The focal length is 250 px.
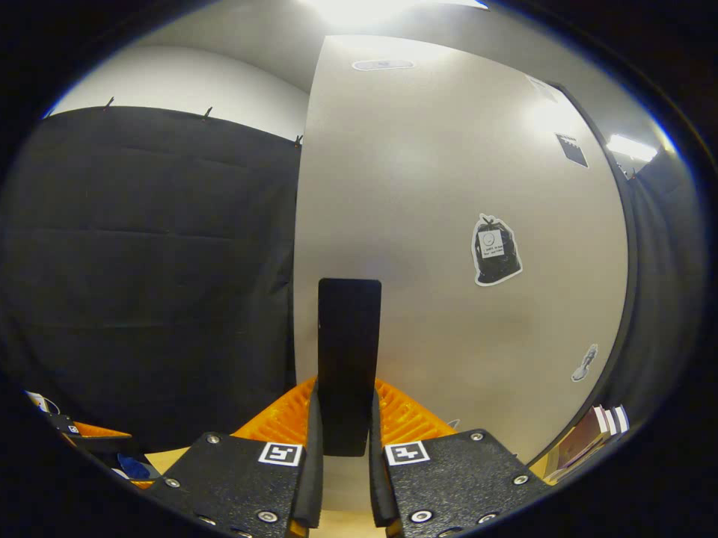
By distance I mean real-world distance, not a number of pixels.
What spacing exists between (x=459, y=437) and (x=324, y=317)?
0.295ft

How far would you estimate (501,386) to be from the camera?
0.419 ft

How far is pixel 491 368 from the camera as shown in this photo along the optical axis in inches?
5.19

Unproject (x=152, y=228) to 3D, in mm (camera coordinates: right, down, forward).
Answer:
(-457, -109, 374)

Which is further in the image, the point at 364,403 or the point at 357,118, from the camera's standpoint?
the point at 357,118

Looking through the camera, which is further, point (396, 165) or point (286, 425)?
point (396, 165)

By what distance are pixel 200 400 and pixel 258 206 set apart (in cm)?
65.1

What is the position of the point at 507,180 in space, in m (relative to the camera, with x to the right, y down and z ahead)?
(0.107, -0.072, 0.136)

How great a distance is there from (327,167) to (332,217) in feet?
0.15

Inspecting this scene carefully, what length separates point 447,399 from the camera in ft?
0.45

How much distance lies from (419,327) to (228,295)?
1.973ft

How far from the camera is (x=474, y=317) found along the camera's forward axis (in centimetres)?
13.9

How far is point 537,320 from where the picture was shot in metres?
0.13

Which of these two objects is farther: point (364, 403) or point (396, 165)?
point (396, 165)

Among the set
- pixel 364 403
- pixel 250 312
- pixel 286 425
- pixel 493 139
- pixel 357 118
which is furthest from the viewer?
pixel 250 312

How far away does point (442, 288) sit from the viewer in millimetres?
146

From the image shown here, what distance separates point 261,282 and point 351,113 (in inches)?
23.09

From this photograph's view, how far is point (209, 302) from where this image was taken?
1.807 feet

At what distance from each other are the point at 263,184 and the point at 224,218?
156 mm

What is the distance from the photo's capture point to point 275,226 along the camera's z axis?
2.065 feet

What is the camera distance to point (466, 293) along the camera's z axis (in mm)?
141

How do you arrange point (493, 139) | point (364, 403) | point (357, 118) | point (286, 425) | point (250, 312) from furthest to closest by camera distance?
point (250, 312) → point (357, 118) → point (493, 139) → point (364, 403) → point (286, 425)

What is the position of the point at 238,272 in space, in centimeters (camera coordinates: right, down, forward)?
(-33.3, 0.9, 60.5)
